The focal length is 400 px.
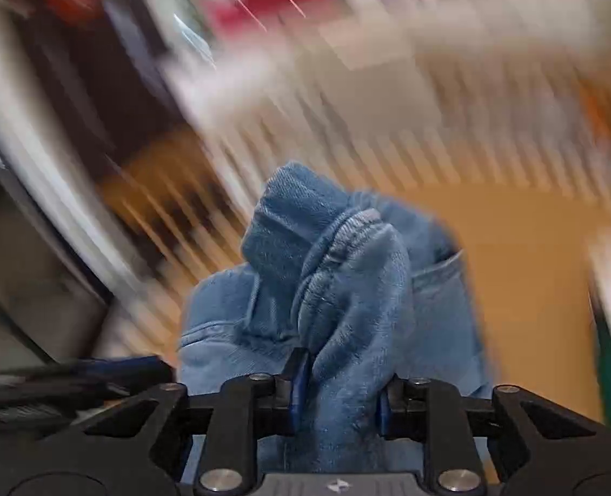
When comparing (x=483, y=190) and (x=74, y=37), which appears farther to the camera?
(x=74, y=37)

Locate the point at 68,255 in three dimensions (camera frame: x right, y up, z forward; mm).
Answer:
(-1497, -23, 2207)

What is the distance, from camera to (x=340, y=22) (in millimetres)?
1140

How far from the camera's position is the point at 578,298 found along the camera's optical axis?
42.2cm

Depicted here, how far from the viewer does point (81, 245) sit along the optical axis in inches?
85.22

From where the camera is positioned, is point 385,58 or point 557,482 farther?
point 385,58

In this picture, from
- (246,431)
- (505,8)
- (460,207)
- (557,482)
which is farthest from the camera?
(505,8)

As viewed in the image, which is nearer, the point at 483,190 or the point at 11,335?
the point at 483,190

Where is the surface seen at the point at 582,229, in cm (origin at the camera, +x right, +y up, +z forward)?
(41.2, 3.4, 49.4)

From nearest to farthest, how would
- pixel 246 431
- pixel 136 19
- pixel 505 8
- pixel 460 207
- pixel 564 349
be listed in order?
1. pixel 246 431
2. pixel 564 349
3. pixel 460 207
4. pixel 505 8
5. pixel 136 19

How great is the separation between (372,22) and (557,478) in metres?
1.343

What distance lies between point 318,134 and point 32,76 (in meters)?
1.791

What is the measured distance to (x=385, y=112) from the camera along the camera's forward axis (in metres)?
1.326

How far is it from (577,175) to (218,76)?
1.128 metres

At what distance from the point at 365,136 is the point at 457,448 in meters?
1.411

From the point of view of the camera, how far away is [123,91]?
72.44 inches

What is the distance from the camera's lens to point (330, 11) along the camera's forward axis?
1.131 meters

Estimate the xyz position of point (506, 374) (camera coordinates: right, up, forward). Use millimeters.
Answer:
(228, -143, 399)

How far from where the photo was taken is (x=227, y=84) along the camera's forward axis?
127.7cm

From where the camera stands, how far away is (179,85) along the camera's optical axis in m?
1.277

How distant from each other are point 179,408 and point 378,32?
4.350 ft

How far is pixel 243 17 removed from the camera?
115.5 cm

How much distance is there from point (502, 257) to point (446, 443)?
0.523 m
